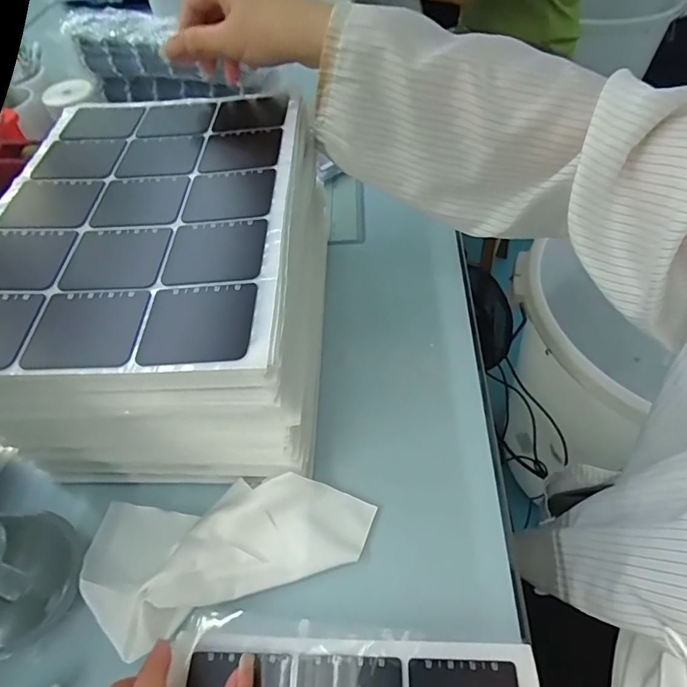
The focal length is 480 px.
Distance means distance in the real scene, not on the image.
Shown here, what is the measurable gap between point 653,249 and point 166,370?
0.940 ft

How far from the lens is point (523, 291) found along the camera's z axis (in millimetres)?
736

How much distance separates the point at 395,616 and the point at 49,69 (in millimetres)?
771

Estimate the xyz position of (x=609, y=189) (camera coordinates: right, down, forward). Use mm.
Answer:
(172, -100, 311)

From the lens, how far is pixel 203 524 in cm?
30.8

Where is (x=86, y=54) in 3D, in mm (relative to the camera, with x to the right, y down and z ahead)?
(-333, -375, 626)

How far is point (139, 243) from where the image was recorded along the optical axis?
0.286 metres

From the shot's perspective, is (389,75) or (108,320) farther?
(389,75)

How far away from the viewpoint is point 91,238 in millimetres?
292

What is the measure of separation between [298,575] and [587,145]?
328 millimetres

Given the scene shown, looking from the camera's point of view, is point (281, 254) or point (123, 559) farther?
point (123, 559)

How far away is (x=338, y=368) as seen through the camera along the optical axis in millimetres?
526

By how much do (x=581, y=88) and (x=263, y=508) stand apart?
348 mm

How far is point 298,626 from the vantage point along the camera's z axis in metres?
0.276

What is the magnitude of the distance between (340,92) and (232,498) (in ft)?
0.947

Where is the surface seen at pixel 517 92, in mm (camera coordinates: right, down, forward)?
(116, -167, 321)

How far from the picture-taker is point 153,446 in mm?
309

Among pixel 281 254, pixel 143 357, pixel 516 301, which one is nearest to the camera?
pixel 143 357

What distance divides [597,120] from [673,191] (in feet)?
0.224

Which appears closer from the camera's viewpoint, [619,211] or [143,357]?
[143,357]

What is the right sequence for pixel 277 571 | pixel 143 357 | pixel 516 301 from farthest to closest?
pixel 516 301, pixel 277 571, pixel 143 357

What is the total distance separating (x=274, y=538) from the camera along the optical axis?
1.026 ft

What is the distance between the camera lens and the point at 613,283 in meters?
0.323
